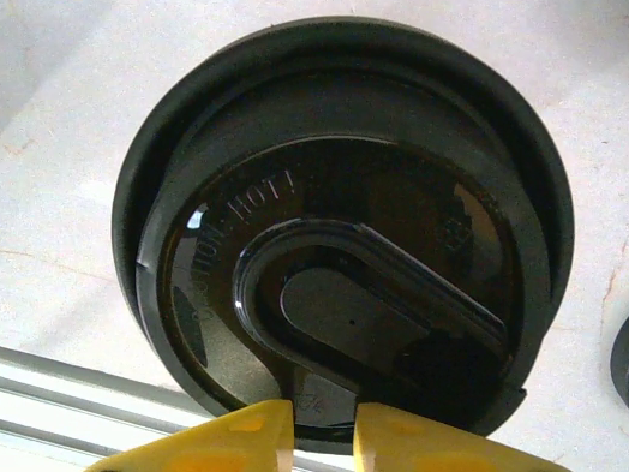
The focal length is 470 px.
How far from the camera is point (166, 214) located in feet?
0.25

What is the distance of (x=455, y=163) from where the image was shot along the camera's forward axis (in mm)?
68

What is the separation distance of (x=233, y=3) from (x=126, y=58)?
1.84 inches

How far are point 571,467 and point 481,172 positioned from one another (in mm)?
251

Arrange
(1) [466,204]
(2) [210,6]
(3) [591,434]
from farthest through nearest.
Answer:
(3) [591,434] → (2) [210,6] → (1) [466,204]

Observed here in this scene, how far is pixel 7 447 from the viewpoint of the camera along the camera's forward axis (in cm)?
26.0

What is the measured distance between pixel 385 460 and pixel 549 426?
21.4cm

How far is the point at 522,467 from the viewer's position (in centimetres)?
6.3

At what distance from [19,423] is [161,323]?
0.23 m

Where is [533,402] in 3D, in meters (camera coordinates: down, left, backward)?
(0.084, -0.110, -0.232)

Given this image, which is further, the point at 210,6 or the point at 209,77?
the point at 210,6

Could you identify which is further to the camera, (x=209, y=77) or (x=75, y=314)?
(x=75, y=314)

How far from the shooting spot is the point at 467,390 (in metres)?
0.08

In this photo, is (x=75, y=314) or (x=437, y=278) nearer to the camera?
(x=437, y=278)

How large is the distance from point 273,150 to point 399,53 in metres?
0.03

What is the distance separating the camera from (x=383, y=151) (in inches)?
2.73

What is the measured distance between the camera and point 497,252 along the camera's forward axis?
0.07 m

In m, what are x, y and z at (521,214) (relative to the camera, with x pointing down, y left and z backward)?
(-0.003, -0.032, -0.072)

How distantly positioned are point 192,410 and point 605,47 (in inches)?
9.66

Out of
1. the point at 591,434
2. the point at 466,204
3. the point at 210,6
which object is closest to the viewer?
the point at 466,204

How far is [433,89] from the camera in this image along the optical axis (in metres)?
0.08

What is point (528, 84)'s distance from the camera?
18.0 centimetres

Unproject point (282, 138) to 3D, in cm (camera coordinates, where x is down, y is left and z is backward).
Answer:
(-1.4, 0.5, -7.0)
